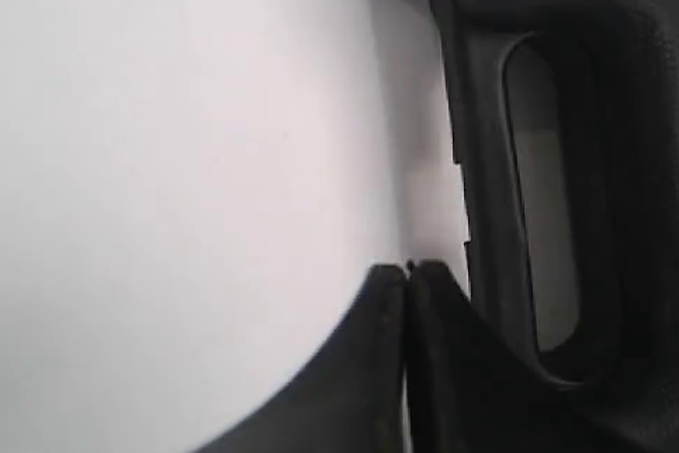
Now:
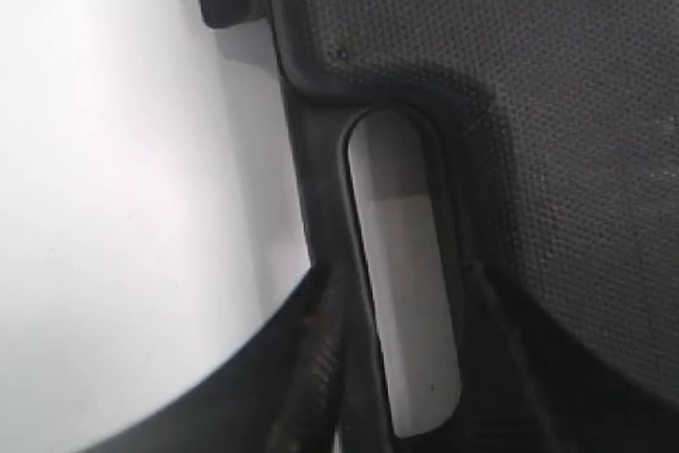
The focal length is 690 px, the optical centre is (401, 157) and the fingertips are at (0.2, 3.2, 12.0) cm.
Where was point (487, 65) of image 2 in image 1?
out of view
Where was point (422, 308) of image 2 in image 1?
[544, 238]
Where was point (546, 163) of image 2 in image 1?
out of view
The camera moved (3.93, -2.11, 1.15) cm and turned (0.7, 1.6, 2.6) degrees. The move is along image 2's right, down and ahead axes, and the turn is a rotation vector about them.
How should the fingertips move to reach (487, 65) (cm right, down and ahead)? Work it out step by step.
Same point in image 1: out of view, so can't triangulate
Depth ≈ 17.4 cm
Right of the camera = (x - centre x) × depth / focal length = (487 - 401) × 17.4 / 690 = 2.2 cm
Down from the camera = (y - centre y) × depth / focal length = (65 - 157) × 17.4 / 690 = -2.3 cm
Offset = (right, down, depth) - fingertips = (2.2, -2.3, 17.4) - (0.2, 3.2, 12.0) = (2.0, -5.5, 5.4) cm
Between the fingers? no
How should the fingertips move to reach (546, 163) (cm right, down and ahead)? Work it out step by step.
Same point in image 1: out of view, so can't triangulate
Depth ≈ 17.5 cm
Right of the camera = (x - centre x) × depth / focal length = (546 - 401) × 17.5 / 690 = 3.7 cm
Down from the camera = (y - centre y) × depth / focal length = (163 - 157) × 17.5 / 690 = 0.2 cm
Offset = (right, down, depth) - fingertips = (3.7, 0.2, 17.5) - (0.2, 3.2, 12.0) = (3.5, -3.0, 5.5) cm
Between the fingers? no
